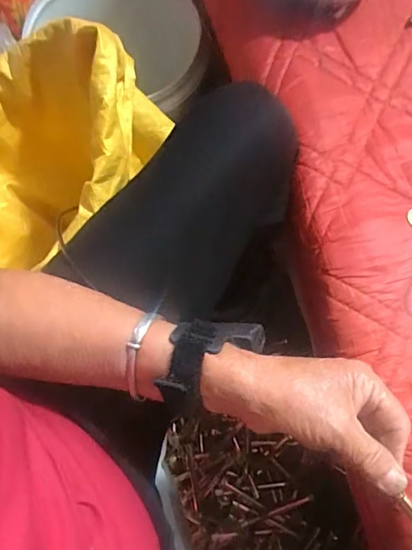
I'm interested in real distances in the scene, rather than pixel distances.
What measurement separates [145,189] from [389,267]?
0.23 m

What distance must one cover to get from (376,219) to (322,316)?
0.338 feet

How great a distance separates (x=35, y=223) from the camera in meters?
0.70

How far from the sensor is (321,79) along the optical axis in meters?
0.47

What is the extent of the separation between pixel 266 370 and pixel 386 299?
6.34 inches

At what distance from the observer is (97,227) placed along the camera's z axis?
0.45 meters

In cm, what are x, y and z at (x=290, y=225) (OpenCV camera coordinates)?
(8.4, -4.7, 45.2)

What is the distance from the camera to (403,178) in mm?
431

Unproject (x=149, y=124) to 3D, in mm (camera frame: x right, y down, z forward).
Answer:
(-64, -178, 581)

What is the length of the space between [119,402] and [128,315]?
0.505 ft

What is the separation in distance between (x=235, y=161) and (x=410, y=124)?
18.4 cm

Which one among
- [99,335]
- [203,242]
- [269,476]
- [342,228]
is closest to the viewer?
[99,335]

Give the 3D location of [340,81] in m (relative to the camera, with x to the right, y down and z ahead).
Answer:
(0.138, -0.194, 0.471)

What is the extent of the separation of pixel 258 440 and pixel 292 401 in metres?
0.42

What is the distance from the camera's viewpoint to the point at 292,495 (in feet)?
2.14

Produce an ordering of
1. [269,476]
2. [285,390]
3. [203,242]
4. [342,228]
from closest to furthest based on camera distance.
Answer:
[285,390]
[342,228]
[203,242]
[269,476]

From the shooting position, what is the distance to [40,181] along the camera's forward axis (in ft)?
2.33

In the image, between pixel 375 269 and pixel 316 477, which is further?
pixel 316 477

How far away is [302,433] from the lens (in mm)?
276

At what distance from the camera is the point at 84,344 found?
31.9cm

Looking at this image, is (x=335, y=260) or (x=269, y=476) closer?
(x=335, y=260)

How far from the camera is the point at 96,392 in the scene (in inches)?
17.57
